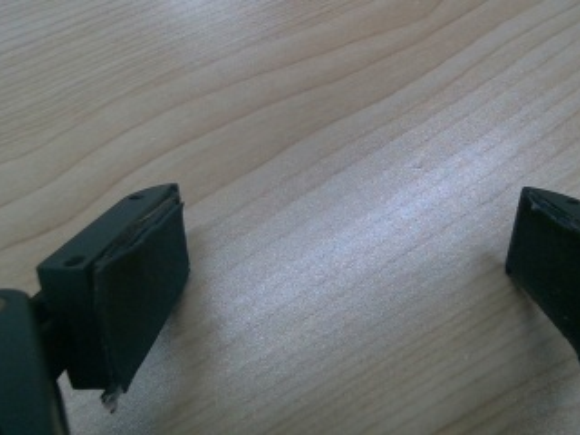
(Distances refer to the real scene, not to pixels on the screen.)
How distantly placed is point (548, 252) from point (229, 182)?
8.3 centimetres

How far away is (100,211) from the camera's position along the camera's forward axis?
0.115 m

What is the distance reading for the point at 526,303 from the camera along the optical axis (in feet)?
0.320

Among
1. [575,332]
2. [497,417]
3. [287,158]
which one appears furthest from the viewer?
[287,158]

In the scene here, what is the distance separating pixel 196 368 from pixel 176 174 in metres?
0.055

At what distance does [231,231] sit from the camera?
0.363 ft

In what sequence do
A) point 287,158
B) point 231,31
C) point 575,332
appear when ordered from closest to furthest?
point 575,332, point 287,158, point 231,31

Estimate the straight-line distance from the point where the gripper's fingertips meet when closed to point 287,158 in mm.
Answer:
29

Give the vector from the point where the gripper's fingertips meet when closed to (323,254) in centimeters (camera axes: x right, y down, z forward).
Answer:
(-1.0, 0.8, -0.4)

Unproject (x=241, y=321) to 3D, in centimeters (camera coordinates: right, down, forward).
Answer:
(-1.2, 2.6, 10.1)

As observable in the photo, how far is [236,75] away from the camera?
132 millimetres

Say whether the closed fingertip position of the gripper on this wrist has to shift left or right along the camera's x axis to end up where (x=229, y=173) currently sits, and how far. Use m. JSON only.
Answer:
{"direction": "left", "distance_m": 0.037}

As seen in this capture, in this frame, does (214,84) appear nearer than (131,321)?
No

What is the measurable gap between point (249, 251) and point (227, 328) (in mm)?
21

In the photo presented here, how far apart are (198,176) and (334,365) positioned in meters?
0.065

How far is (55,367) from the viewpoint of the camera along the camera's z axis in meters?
0.068

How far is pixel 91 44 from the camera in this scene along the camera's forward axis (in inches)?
5.54

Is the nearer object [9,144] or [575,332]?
[575,332]

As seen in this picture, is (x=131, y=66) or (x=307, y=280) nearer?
(x=307, y=280)

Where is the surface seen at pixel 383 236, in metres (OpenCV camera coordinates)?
(0.026, 0.005, 0.107)

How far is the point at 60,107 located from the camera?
5.14 inches

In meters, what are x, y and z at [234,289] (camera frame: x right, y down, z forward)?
(-0.014, 0.019, 0.104)

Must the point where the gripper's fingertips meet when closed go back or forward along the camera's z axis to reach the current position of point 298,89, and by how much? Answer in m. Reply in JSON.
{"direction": "forward", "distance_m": 0.018}

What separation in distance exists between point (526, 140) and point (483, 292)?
0.172 ft

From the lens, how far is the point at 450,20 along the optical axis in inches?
5.41

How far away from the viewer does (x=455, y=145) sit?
117mm

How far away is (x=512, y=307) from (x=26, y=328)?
103mm
